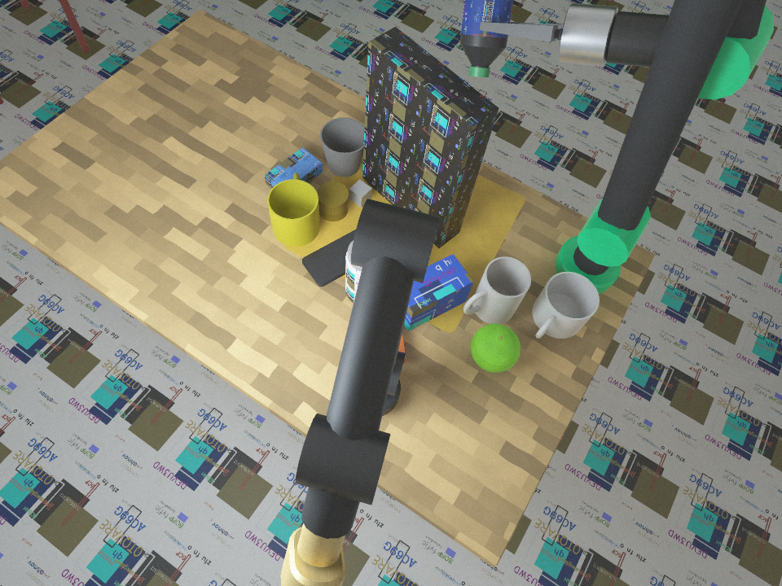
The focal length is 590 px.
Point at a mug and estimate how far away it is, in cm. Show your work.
Location: (294, 206)
Endpoints: (289, 180), (301, 245)
Size in the image = √((301 - 289)² + (245 - 180)²) = 66 px
Physical size ≈ 12.0 cm
Distance = focal length · physical size / size in the image = 590 · 12.0 / 66 = 107.3 cm
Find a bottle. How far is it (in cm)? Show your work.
Location: (481, 40)
Endpoints: (461, 34), (506, 40)
Size in the image = √((506 - 461)² + (40 - 34)²) = 45 px
Physical size ≈ 6.4 cm
Distance = focal length · physical size / size in the image = 590 · 6.4 / 45 = 83.9 cm
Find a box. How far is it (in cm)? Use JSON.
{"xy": [294, 165], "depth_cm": 113.0}
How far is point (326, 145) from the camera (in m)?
1.138
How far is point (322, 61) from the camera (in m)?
2.359
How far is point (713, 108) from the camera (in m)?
2.397
